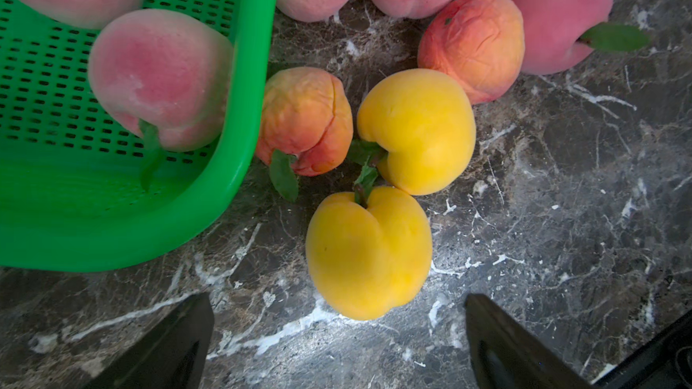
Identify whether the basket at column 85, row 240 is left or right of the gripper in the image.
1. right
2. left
2
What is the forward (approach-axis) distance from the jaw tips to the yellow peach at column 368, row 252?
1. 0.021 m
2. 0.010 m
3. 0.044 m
3
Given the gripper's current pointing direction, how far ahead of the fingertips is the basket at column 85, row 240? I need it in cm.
1.8 cm
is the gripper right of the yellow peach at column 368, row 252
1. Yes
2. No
2
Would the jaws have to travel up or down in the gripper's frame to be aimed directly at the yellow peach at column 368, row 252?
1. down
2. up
1
